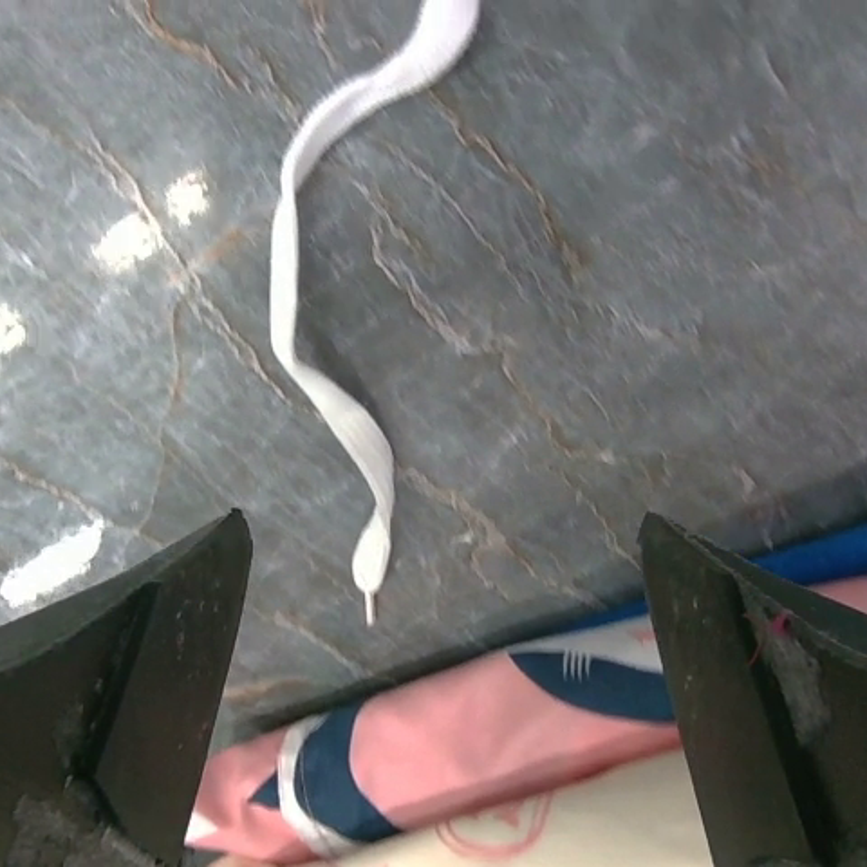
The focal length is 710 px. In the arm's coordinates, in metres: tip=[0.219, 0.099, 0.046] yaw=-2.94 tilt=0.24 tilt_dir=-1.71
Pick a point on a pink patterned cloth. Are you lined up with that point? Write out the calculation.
Pink patterned cloth: at (540, 714)
Going straight down, the gripper lands at: (432, 431)
Gap right in the image ≈ 0.027 m
Gap up in the image ≈ -0.079 m
Image right, in the arm's axes = (cos(yaw), sin(yaw)) = (cos(-2.94), sin(-2.94)) = (-0.980, -0.200)
Image up, in the arm's axes = (-sin(yaw), cos(yaw)) = (0.200, -0.980)
Move = gap right × image right + gap up × image up = 0.027 × (-0.980, -0.200) + (-0.079) × (0.200, -0.980) = (-0.042, 0.072) m
Goal = tip + move = (0.219, 0.099) + (-0.042, 0.072) = (0.177, 0.171) m
Distance to move = √((-0.042)² + 0.072²) = 0.083 m
Lined up (within 0.02 m)? 0.083 ≥ 0.02, so no
